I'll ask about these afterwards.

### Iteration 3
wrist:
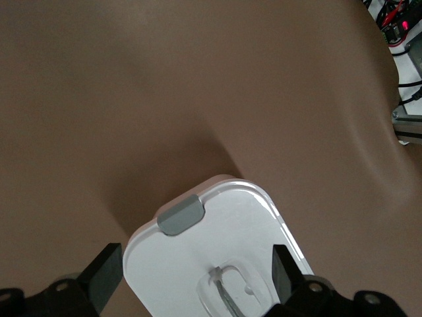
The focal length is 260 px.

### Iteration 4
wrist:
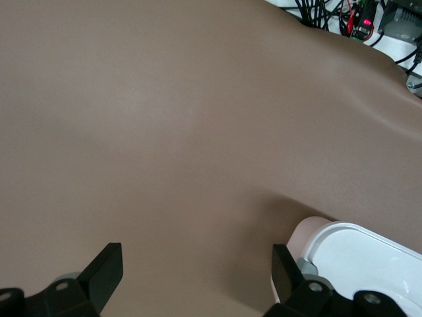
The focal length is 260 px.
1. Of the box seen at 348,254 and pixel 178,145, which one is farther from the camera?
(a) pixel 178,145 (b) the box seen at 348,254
(a)
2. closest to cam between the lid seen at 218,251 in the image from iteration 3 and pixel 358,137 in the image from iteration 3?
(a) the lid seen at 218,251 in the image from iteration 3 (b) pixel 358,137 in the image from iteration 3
(a)
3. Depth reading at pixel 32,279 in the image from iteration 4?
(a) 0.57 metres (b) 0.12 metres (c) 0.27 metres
(a)
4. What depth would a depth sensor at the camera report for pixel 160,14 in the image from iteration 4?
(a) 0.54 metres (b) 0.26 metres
(a)
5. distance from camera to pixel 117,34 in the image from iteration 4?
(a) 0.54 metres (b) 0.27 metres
(a)
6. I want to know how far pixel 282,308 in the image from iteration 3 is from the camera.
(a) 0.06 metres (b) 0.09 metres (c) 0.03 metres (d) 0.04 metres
(b)
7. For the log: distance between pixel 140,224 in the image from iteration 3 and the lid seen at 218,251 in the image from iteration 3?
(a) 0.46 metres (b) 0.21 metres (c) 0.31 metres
(b)
